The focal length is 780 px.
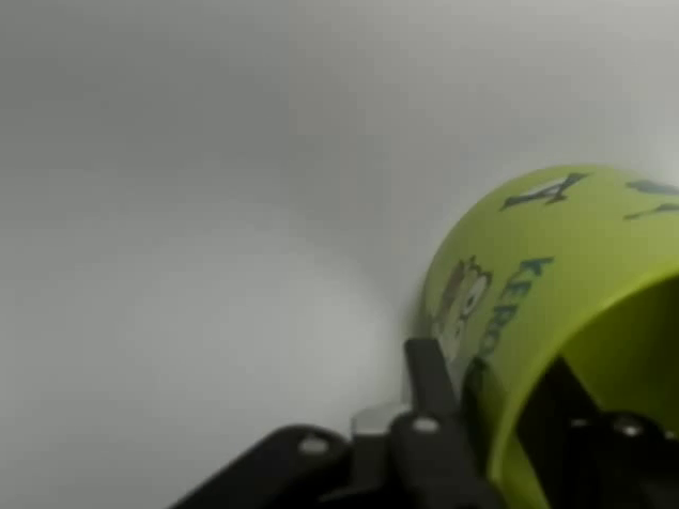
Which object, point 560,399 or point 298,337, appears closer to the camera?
point 560,399

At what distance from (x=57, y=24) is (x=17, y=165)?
0.037 meters

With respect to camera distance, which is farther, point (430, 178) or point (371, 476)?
point (430, 178)

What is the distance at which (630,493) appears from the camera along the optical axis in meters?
0.102

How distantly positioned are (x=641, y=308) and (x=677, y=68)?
63 millimetres

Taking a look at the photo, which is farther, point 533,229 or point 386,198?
point 386,198

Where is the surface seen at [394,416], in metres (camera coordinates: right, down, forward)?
(0.009, 0.028, 0.132)

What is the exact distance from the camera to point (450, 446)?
0.394 ft

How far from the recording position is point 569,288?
0.140 m

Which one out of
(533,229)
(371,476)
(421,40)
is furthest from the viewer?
(421,40)

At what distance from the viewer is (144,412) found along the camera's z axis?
0.738 feet

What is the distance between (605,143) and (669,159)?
1.8 centimetres

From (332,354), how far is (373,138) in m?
0.062

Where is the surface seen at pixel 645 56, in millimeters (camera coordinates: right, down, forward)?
(78, -50, 202)

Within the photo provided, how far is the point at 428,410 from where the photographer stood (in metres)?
0.133

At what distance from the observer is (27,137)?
0.664 feet

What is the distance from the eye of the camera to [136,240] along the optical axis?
0.691 feet

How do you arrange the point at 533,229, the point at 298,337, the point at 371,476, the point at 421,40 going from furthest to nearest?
the point at 298,337 > the point at 421,40 > the point at 533,229 > the point at 371,476

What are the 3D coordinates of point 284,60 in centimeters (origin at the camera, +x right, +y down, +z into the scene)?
(-1.4, -4.8, 20.0)

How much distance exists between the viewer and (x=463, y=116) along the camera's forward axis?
0.205 m

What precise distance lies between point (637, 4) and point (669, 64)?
0.017 metres

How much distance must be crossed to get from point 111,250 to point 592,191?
12.4cm

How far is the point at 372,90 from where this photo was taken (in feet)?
0.665
